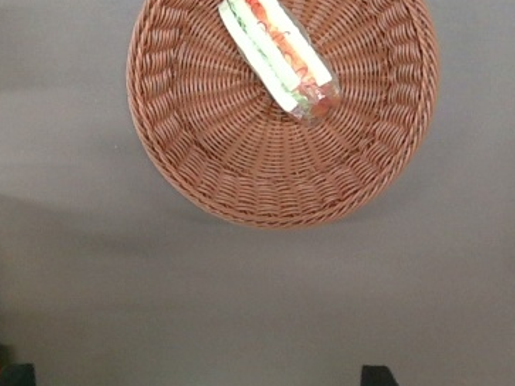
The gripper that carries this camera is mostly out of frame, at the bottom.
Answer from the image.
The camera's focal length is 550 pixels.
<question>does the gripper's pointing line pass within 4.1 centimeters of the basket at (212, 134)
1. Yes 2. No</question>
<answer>2.</answer>
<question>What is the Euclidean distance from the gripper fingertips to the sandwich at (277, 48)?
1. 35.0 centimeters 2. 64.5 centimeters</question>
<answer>1.</answer>
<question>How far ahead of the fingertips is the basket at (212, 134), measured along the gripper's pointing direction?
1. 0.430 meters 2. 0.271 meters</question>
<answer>1.</answer>
